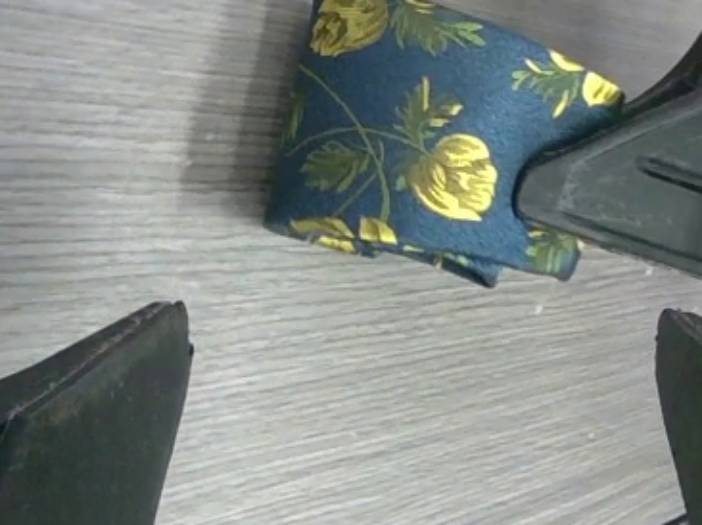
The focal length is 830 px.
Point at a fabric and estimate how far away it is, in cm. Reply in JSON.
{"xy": [436, 98], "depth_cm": 20.4}
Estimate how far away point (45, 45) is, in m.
0.190
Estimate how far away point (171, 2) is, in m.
0.209
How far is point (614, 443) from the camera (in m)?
0.372
